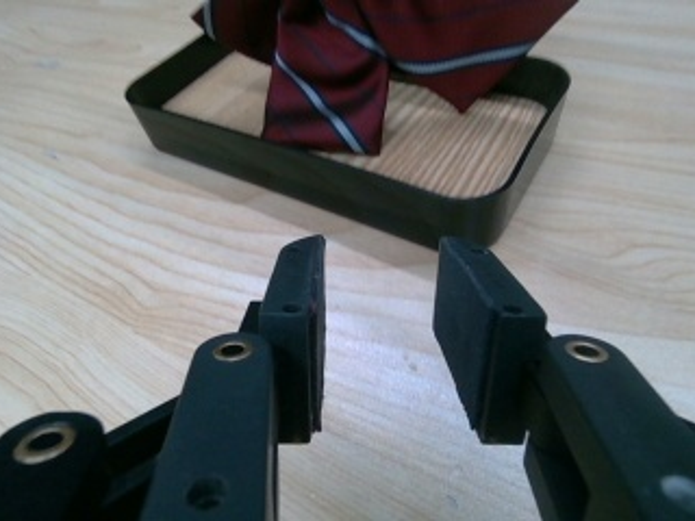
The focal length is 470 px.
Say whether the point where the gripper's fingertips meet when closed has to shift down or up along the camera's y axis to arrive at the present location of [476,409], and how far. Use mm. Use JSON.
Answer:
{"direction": "down", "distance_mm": 19}

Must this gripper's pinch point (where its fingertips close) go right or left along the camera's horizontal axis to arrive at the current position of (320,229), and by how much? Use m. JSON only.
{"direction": "left", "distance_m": 0.019}

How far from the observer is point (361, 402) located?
0.15 m

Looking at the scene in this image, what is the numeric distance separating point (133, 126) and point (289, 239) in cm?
14.2

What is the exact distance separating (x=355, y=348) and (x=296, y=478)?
4.5cm

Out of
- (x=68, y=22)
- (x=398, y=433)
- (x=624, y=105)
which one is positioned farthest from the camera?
(x=68, y=22)

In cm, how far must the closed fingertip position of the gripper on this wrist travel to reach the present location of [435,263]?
7.3

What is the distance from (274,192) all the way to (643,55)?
0.684 ft

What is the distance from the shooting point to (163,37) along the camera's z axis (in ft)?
1.13

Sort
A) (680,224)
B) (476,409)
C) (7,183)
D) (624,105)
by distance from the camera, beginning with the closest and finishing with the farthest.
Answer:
(476,409)
(680,224)
(624,105)
(7,183)

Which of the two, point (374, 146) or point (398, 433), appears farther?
point (374, 146)

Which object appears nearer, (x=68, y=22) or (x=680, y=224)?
(x=680, y=224)

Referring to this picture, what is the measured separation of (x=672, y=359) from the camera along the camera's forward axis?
146 millimetres

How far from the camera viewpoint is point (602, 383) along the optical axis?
0.205 ft

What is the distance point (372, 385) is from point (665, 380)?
0.291ft

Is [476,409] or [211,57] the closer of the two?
[476,409]

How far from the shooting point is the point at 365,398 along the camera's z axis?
5.95 inches

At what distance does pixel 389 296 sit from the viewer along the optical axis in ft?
0.57

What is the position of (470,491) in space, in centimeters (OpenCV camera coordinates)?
(3.4, 6.4, 13.0)

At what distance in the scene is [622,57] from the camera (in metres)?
0.25

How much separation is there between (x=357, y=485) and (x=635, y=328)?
4.02 inches

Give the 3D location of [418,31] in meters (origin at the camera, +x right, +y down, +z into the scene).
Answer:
(0.029, -0.093, 0.191)

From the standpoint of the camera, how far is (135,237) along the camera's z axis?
0.696 feet

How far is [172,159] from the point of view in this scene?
246 millimetres

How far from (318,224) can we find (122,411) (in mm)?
102

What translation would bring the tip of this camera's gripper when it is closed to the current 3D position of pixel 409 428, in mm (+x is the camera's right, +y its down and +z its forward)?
(11, 45, 31)

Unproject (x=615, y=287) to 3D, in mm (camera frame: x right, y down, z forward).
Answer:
(93, 9, 164)
